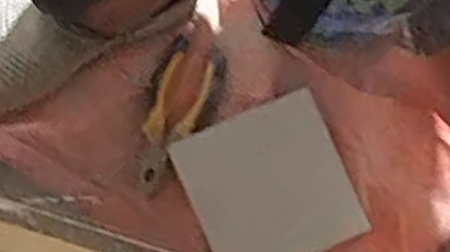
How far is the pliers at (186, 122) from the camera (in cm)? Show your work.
Edge pixels: (214, 47), (147, 195)
Real size across the line of sight ≈ 15.7 cm
Apparent size = sqrt((214 - 147)^2 + (195 - 47)^2) = 162 px
Focal length ≈ 760 px
Distance from the camera = focal length * real size / apparent size = 760 * 15.7 / 162 = 73.7 cm
